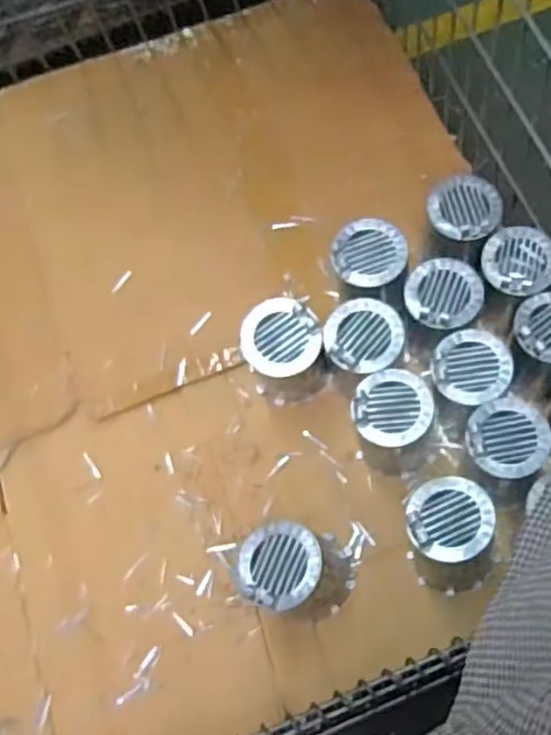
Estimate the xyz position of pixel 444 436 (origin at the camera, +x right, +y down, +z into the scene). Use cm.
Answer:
(21.0, 8.6, 78.9)

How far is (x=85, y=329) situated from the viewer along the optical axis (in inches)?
36.23

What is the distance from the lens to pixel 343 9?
3.536 feet

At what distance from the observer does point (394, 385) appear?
714 mm

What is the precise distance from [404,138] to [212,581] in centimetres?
64.4

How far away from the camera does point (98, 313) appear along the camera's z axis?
3.036 ft

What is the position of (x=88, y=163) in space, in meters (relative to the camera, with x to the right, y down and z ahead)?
(-0.250, -0.282, 1.051)

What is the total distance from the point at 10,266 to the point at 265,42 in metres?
0.503

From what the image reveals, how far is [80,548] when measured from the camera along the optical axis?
0.828 meters

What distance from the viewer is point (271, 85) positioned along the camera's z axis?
104.8 centimetres

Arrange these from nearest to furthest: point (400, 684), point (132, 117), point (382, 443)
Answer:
point (400, 684)
point (382, 443)
point (132, 117)

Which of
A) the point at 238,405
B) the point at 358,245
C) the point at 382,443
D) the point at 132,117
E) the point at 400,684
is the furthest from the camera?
the point at 132,117

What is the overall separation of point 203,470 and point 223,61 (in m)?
0.636

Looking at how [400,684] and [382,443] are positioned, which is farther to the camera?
[382,443]

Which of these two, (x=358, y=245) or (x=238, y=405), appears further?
(x=238, y=405)

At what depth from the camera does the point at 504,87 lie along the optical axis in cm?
74.6

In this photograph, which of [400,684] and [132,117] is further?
[132,117]

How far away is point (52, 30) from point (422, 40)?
33.04 inches

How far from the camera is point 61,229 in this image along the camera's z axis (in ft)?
3.296

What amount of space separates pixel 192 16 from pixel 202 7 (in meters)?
0.020

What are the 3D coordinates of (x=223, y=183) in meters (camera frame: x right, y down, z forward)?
(-0.060, -0.252, 1.000)

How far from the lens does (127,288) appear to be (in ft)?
3.058

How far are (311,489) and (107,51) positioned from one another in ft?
2.502
